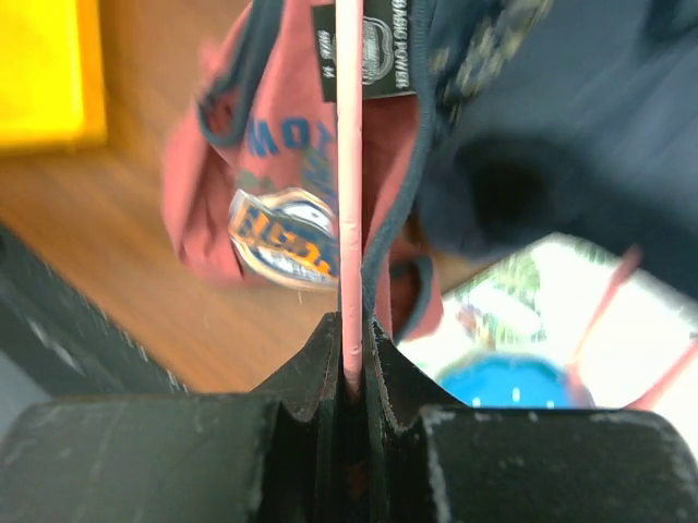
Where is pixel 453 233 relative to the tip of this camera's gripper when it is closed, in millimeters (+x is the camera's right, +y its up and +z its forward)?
(77, 45, 193)

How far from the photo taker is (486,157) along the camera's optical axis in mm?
270

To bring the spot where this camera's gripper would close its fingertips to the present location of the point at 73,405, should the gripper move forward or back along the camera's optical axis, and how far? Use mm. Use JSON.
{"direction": "back", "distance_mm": 116}

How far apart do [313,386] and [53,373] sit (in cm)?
53.8

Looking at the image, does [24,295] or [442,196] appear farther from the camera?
[24,295]

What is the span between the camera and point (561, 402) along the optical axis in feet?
0.110

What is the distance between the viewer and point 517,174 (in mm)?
260

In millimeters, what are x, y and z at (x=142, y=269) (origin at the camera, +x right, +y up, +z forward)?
(-247, -2, 489)

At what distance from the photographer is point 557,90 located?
23.5 centimetres

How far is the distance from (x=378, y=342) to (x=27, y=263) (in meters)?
0.550

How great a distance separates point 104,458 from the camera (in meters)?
0.031

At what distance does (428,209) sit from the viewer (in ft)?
1.181

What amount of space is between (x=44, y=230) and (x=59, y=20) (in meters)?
0.250

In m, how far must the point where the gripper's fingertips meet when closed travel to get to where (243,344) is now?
0.360

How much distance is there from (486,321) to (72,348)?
1.535ft

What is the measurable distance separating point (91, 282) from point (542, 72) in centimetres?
50.1

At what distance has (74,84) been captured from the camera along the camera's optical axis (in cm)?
43.9

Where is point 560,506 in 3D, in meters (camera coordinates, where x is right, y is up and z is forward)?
(0.014, -0.016, 0.029)

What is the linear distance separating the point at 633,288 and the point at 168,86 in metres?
0.561

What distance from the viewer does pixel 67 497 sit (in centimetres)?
3.0

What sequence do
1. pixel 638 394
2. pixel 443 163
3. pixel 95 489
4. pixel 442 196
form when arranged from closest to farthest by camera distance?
pixel 95 489, pixel 443 163, pixel 442 196, pixel 638 394

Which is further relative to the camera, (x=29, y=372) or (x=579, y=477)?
(x=29, y=372)

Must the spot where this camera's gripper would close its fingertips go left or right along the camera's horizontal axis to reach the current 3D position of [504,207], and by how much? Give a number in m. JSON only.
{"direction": "right", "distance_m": 0.100}

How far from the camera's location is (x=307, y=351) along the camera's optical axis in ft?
0.339

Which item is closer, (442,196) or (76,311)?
(442,196)

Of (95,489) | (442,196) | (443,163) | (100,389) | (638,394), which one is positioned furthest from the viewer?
(100,389)

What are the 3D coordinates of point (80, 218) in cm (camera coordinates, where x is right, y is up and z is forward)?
(-32.4, 5.8, 49.5)
